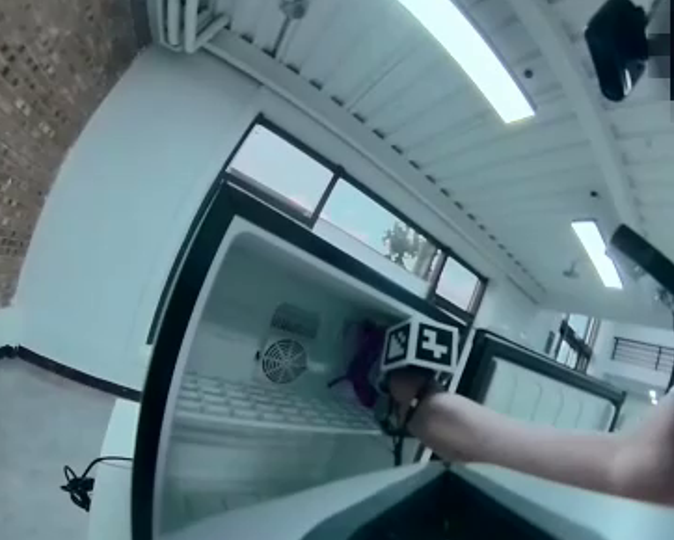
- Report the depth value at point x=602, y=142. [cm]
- I'd estimate 106.6 centimeters.
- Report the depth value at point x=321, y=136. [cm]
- I'd estimate 259.6 centimeters.
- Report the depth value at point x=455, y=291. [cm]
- I'd estimate 340.2 centimeters.
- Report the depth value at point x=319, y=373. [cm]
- I'd estimate 50.2 centimeters.
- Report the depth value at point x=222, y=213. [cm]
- I'd estimate 24.5 centimeters.
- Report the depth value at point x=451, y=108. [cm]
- I'd estimate 181.1 centimeters.
